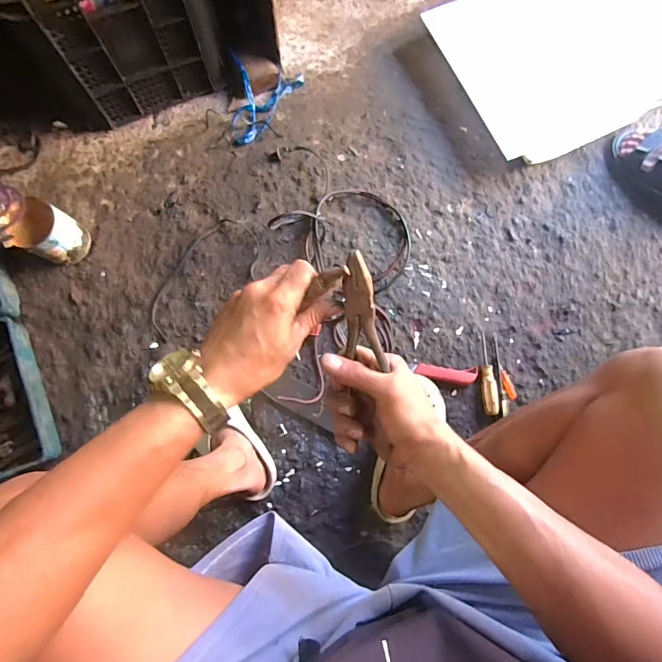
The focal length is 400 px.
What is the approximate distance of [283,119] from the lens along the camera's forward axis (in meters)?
0.917

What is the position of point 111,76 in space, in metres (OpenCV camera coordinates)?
(-0.435, -0.503, 0.784)

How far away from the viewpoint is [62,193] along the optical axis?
859mm

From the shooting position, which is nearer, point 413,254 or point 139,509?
point 139,509

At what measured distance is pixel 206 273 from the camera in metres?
0.846

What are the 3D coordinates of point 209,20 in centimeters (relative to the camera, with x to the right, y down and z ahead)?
(-24.5, -62.6, 79.8)

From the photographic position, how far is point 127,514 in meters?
0.261

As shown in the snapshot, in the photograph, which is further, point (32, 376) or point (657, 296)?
point (657, 296)

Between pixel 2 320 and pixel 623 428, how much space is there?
37.88 inches

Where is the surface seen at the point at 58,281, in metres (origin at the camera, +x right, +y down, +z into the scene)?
(-0.567, -0.104, 0.824)

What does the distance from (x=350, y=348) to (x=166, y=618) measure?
27.4cm

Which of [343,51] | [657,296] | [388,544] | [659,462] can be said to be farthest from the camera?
[343,51]

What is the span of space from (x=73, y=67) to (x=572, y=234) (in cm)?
105.1

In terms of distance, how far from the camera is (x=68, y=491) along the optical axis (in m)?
0.244

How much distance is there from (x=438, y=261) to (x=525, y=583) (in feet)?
2.124

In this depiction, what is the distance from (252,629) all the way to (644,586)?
0.333 m

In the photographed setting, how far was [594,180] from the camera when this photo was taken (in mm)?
894

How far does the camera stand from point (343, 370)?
0.336 metres

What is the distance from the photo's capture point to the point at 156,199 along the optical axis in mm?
872

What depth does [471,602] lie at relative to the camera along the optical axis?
1.282ft

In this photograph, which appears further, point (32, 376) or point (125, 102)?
point (125, 102)

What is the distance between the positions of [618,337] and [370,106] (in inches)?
29.29

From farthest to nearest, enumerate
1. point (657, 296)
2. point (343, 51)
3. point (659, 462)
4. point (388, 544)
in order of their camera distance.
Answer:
point (343, 51) → point (657, 296) → point (388, 544) → point (659, 462)
